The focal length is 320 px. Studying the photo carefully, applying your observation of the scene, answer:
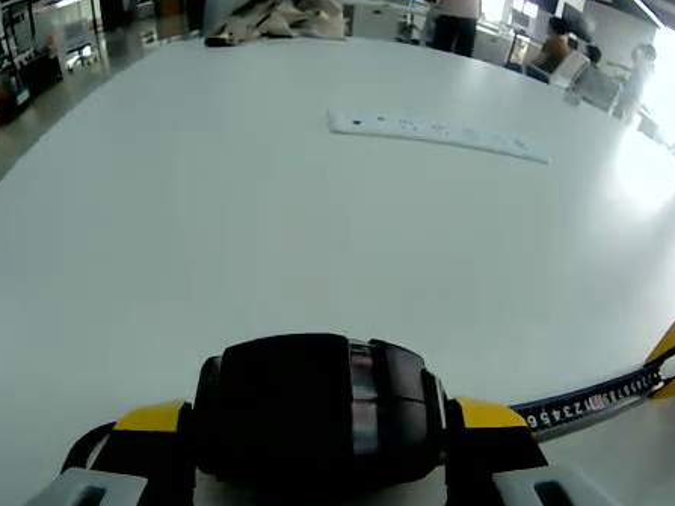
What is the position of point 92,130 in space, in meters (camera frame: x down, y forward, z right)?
(-0.164, 0.316, -0.330)

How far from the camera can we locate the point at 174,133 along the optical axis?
1.008 feet

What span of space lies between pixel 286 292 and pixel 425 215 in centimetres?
12.9

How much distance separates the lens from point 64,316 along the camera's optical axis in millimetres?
154

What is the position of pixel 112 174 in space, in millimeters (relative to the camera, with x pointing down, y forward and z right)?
(-77, 254, -223)

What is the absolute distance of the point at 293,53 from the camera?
554 mm

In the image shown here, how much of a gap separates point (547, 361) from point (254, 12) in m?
1.046

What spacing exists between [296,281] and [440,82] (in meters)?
0.514

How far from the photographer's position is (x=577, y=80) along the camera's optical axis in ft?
6.894

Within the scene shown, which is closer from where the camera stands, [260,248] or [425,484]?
[425,484]

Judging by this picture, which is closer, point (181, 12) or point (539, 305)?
point (539, 305)

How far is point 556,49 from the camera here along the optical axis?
1916 mm

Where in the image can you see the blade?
(589, 405)

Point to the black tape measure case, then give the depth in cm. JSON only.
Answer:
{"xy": [317, 405], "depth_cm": 6.8}

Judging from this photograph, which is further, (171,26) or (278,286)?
(171,26)

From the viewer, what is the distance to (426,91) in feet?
1.517

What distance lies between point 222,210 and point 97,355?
139 mm

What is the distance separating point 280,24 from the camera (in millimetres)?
658

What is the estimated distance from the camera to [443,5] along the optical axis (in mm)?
2055
